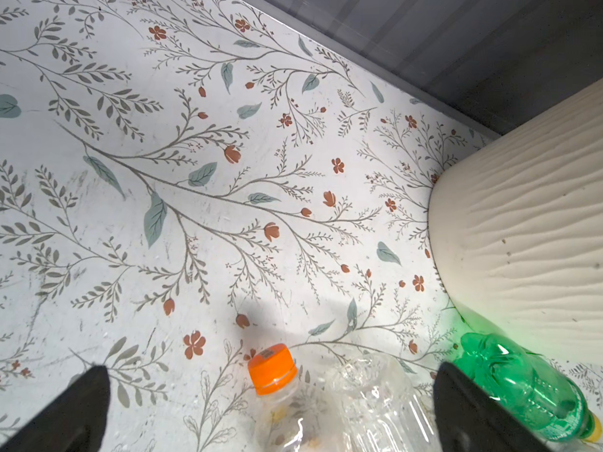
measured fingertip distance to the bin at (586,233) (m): 0.272
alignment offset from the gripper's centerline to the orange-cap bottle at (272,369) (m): 0.003 right / 0.099 down
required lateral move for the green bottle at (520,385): right
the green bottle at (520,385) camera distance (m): 0.277
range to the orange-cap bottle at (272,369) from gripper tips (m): 0.127
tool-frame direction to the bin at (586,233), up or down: down
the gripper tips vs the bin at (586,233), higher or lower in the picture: lower
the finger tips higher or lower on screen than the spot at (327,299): lower
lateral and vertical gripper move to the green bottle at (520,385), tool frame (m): 0.215 right / 0.170 down
